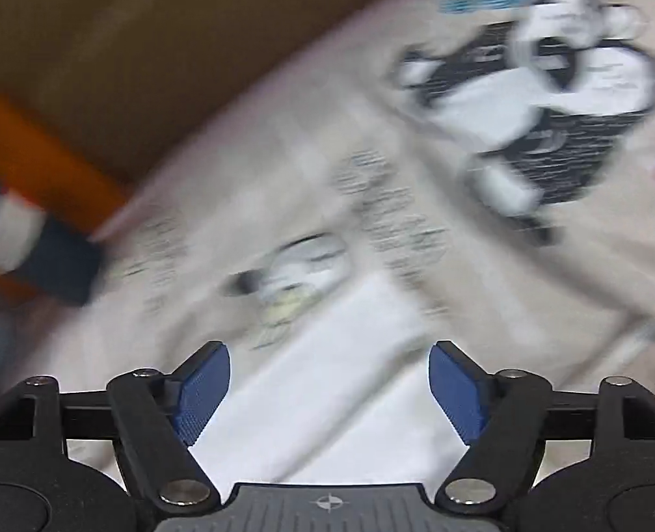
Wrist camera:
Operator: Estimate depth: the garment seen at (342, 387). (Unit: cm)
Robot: Close to 22.4 centimeters.
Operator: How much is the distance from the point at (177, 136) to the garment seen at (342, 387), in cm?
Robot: About 29.2 centimeters apart.
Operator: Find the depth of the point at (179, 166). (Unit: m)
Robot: Its depth is about 0.399 meters.
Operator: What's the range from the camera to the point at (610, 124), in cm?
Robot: Roughly 20.3 centimeters from the viewpoint.
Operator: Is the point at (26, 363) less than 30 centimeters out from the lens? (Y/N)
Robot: N.
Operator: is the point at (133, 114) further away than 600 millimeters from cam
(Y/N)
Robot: N.
